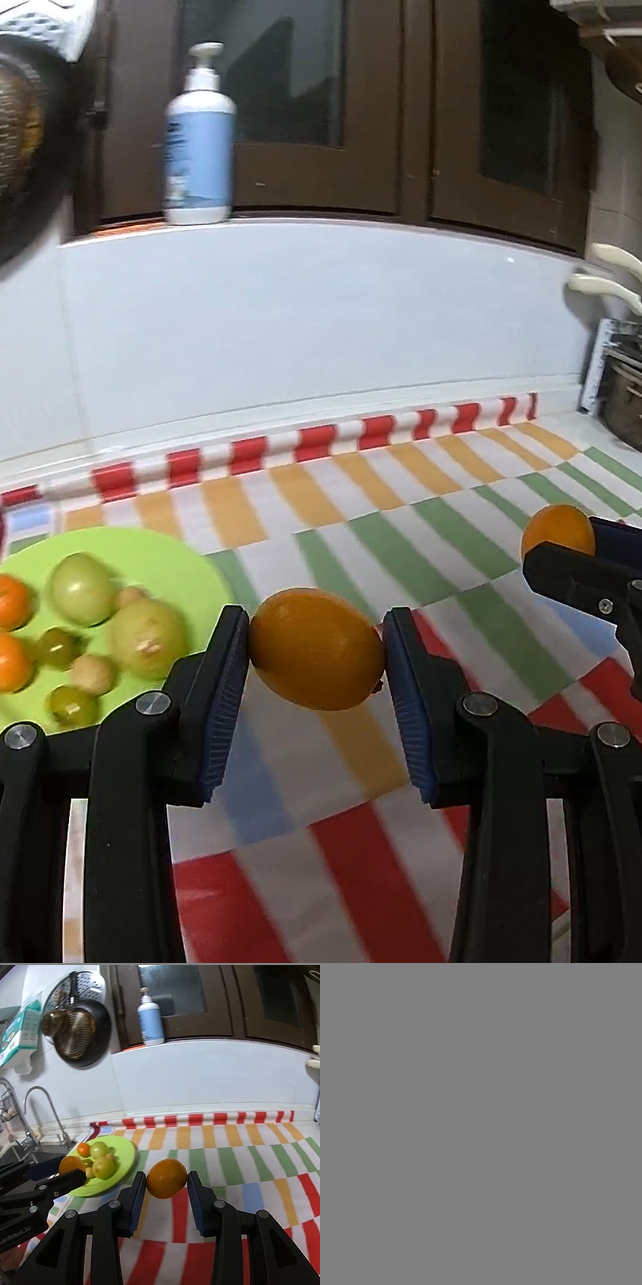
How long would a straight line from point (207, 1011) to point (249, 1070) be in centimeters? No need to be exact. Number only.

22

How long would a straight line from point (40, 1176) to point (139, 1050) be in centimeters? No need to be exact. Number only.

38

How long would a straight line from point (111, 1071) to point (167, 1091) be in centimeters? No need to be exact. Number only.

19

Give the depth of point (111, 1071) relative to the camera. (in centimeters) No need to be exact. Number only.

43

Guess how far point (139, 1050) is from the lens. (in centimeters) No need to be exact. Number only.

39

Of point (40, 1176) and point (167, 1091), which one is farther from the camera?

point (167, 1091)

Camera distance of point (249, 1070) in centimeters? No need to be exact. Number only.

36

